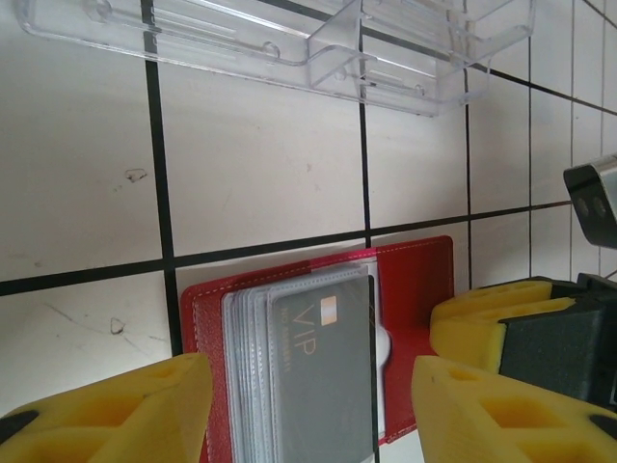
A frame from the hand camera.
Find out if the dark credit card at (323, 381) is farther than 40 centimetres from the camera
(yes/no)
No.
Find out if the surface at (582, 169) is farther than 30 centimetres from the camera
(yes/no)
No.
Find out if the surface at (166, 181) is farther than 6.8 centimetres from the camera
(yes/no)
Yes.
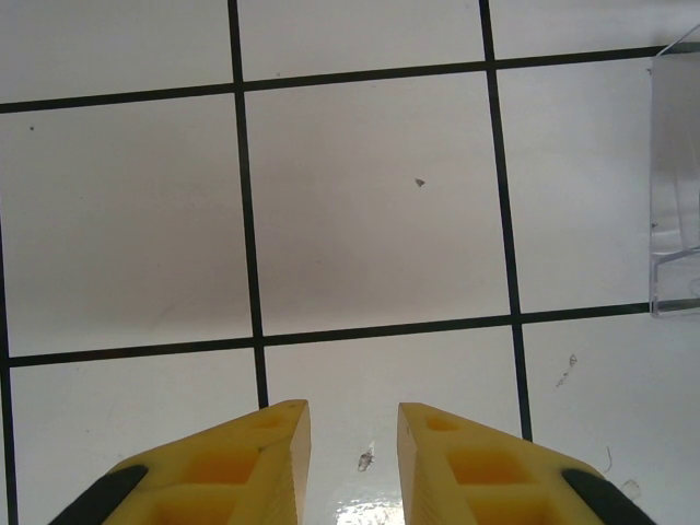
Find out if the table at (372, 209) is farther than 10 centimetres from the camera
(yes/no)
Yes.
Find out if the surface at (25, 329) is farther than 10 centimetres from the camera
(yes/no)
Yes.
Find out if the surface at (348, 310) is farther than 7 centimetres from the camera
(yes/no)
Yes.
